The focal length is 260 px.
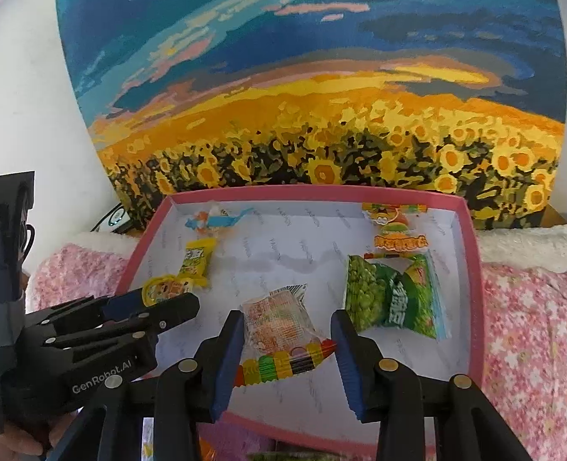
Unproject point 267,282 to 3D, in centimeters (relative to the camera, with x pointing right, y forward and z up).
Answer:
(-1.2, 19.3, -3.9)

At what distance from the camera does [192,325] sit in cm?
18.8

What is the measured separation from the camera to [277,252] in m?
0.207

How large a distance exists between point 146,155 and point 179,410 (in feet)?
0.844

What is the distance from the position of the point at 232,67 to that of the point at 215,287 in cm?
17.6

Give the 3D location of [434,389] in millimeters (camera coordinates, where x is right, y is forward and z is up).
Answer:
(48, 59, -50)

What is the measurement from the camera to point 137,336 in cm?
9.9

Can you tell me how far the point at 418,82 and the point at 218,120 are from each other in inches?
6.16

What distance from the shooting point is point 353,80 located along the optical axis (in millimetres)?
149

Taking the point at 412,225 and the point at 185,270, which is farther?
the point at 185,270

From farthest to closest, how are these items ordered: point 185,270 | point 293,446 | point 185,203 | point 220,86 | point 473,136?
point 185,203, point 185,270, point 220,86, point 473,136, point 293,446

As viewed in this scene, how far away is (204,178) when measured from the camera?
0.237 meters

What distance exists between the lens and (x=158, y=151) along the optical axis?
0.232 m

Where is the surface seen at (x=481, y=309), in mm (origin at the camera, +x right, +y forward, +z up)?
(115, 111, -44)

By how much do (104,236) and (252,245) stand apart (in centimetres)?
21.7

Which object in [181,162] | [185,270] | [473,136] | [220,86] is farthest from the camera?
[181,162]

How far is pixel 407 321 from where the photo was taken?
0.124 m

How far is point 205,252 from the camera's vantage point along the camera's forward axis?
0.696 ft

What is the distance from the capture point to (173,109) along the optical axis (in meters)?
0.198

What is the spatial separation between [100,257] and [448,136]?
379 millimetres

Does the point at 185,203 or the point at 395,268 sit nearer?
the point at 395,268

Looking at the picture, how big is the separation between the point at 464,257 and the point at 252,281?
0.163 m

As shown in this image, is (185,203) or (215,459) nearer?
(215,459)
